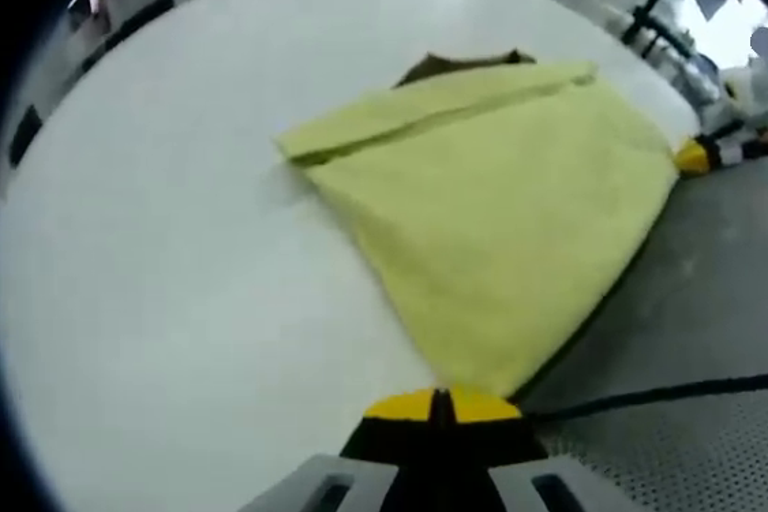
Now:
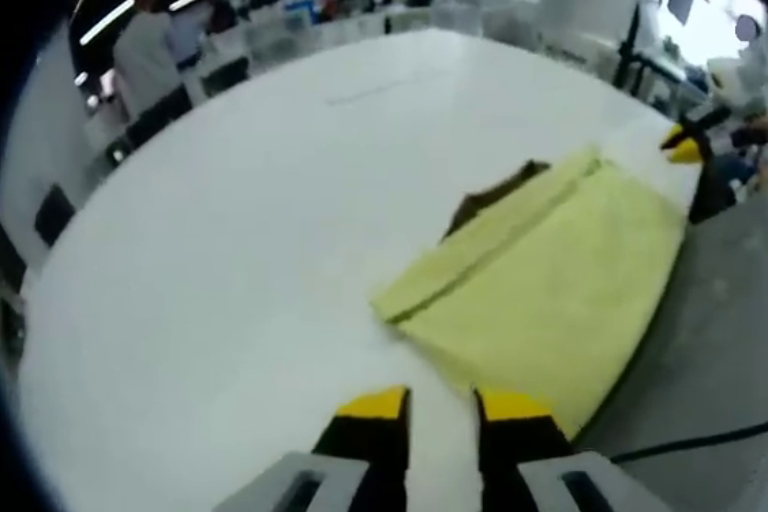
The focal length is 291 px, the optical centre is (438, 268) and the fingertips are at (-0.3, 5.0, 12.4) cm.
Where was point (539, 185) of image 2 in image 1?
[520, 71]
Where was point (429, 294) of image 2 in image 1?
[357, 137]
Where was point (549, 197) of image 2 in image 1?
[529, 85]
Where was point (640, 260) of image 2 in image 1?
[628, 182]
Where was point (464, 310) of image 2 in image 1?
[399, 161]
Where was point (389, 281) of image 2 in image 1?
[310, 119]
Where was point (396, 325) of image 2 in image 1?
[304, 169]
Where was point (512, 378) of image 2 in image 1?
[452, 267]
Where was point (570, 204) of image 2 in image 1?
[553, 100]
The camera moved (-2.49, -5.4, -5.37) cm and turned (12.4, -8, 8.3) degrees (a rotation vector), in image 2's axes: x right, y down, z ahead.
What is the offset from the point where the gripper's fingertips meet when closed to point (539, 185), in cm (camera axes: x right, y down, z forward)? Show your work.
Match in image 1: (520, 71)
Lens distortion: too large to triangulate
Estimated depth ≈ 30.9 cm
Right of the camera ≈ 11.5 cm
Down from the camera ≈ -9.5 cm
From the fingertips = (right, down, depth) - fingertips = (11.5, -9.5, 30.9) - (-0.3, 5.0, 12.4) = (11.8, -14.5, 18.5) cm
Is that point where the fingertips would close? no
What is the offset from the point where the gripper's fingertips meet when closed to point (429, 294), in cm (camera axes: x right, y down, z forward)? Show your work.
Match in image 1: (357, 137)
Lens distortion: too large to triangulate
Estimated depth ≈ 22.3 cm
Right of the camera = (x - centre x) * depth / focal length = (429 - 438) * 22.3 / 291 = -0.7 cm
Down from the camera = (y - centre y) * depth / focal length = (294 - 268) * 22.3 / 291 = 2.0 cm
From the fingertips = (right, down, depth) - fingertips = (-0.7, 2.0, 22.3) - (-0.3, 5.0, 12.4) = (-0.4, -3.0, 9.9) cm
Is that point where the fingertips would close? no
